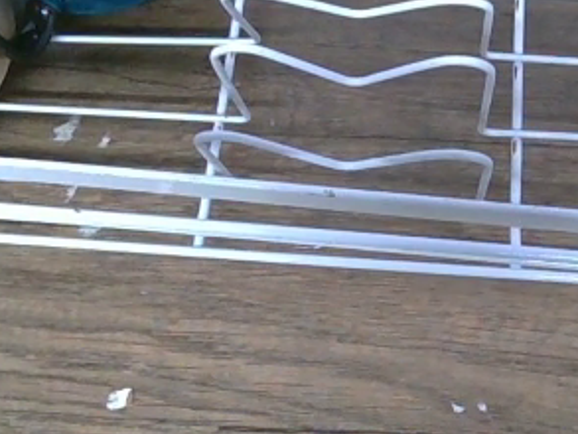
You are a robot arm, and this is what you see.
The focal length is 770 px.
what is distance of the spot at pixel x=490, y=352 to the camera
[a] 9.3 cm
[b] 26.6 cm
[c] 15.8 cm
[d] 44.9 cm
b
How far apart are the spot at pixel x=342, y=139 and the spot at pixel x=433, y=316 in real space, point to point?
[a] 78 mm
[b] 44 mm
a
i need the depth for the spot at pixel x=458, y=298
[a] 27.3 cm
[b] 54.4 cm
a
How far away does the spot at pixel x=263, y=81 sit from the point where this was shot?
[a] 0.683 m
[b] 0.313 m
b
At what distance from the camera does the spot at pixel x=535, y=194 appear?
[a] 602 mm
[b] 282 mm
b
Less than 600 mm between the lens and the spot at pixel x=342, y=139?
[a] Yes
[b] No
a
